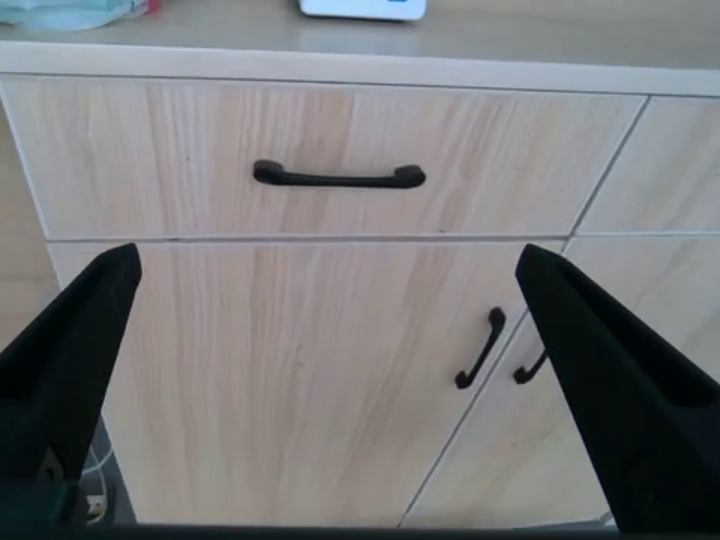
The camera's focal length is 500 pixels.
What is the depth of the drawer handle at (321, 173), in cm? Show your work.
True span ≈ 13.3 cm
Endpoints: (252, 171), (425, 178)
Apparent span = sqrt((425 - 252)^2 + (178 - 171)^2) = 173 px
Depth = focal length * true span / apparent span = 500 * 13.3 / 173 = 38.4 cm
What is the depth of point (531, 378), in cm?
59.6
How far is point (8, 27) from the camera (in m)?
0.32
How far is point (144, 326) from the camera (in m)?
0.48
